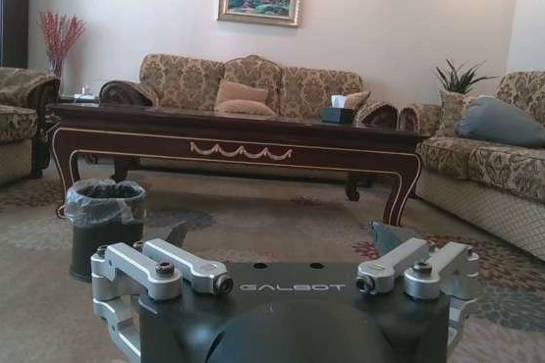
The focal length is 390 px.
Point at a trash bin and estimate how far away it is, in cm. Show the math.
Position in the image: (104, 211)
Endpoints: (73, 230), (142, 230)
Size in pixels = 142 − 73 = 69 px
True size ≈ 20.8 cm
Depth = focal length × true size ÷ size in pixels = 390 × 20.8 ÷ 69 = 117.6 cm
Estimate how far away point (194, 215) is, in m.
1.944
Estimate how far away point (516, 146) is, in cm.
218.9
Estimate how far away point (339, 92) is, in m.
3.509
